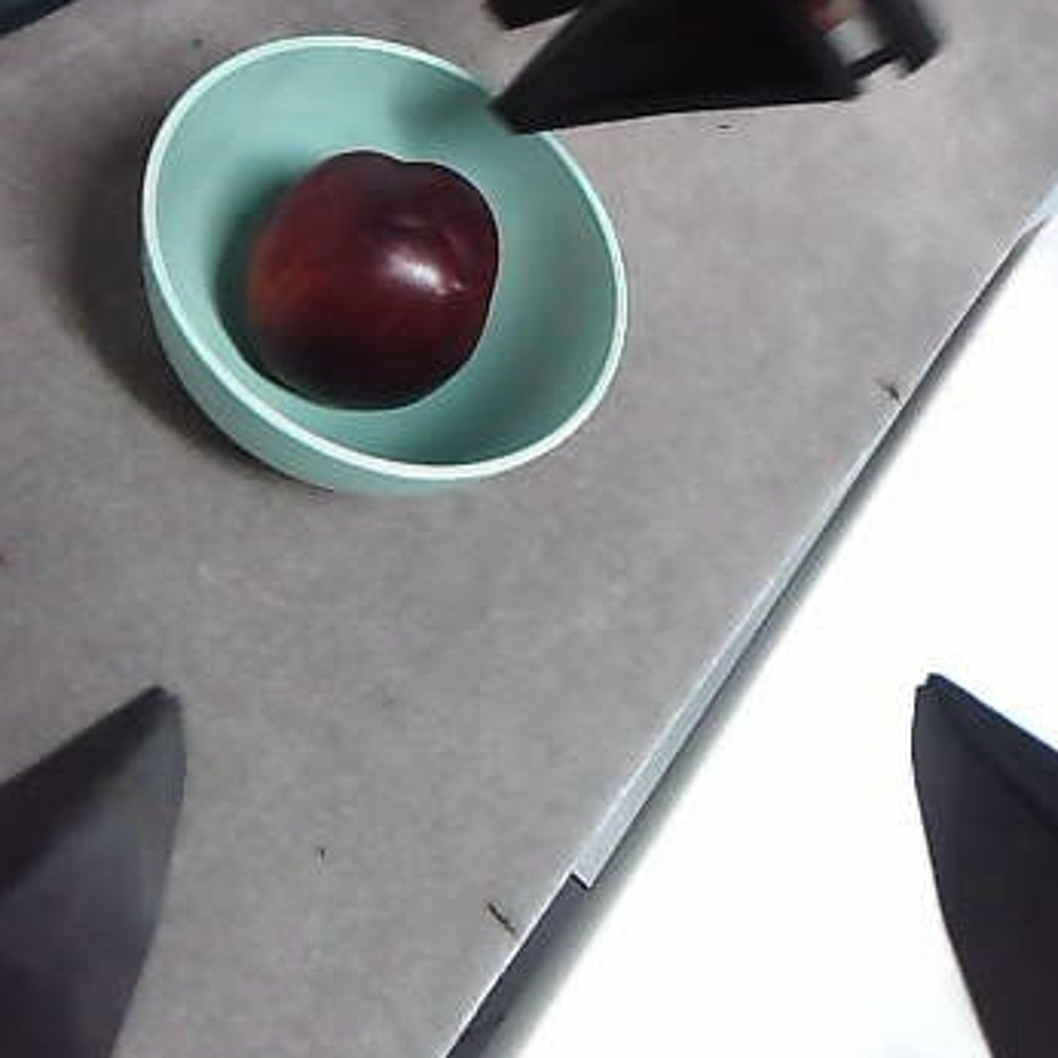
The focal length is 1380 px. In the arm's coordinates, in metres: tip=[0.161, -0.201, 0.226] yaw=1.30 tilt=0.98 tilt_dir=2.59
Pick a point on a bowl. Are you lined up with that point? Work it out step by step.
Bowl: at (295, 102)
Where the gripper would land, going straight down: (172, 1037)
Error right in the picture: about -0.008 m (measured in the arm's xy plane; from this camera angle, the point appears right of the landing spot)
Error up in the picture: about 0.215 m
Picture right, in the arm's axes = (cos(yaw), sin(yaw)) = (cos(1.30), sin(1.30)) = (0.267, 0.964)
Picture up, in the arm's axes = (-sin(yaw), cos(yaw)) = (-0.964, 0.267)
Move = error right * picture right + error up * picture up = -0.008 * (0.267, 0.964) + 0.215 * (-0.964, 0.267) = (-0.209, 0.050) m
Target = tip + move = (0.161, -0.201) + (-0.209, 0.050) = (-0.048, -0.151) m
Distance to move = sqrt((-0.209)^2 + 0.050^2) = 0.215 m
Lined up (within 0.02 m)? 0.215 >= 0.02, so no
